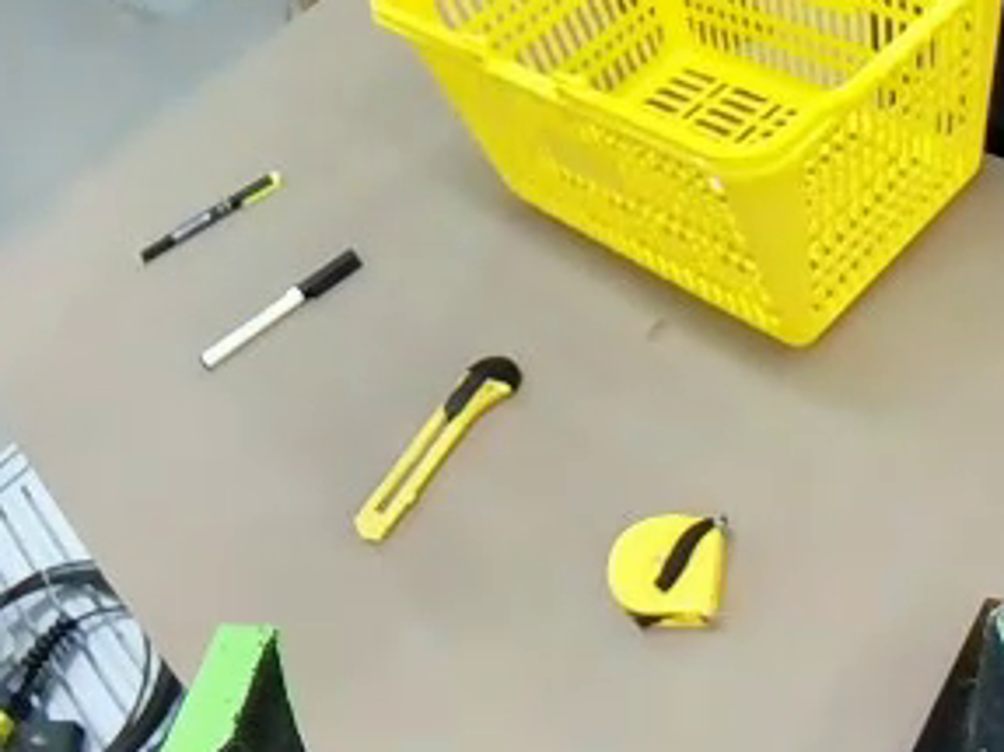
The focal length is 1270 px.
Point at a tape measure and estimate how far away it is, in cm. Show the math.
Position in the image: (673, 568)
Edge pixels: (606, 571), (722, 571)
Size in pixels = 722 − 606 = 116 px
Real size ≈ 6.1 cm
Distance from the camera = focal length × real size / size in pixels = 1270 × 6.1 / 116 = 66.8 cm
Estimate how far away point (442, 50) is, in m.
0.756
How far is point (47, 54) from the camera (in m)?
3.317
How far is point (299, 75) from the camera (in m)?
1.128
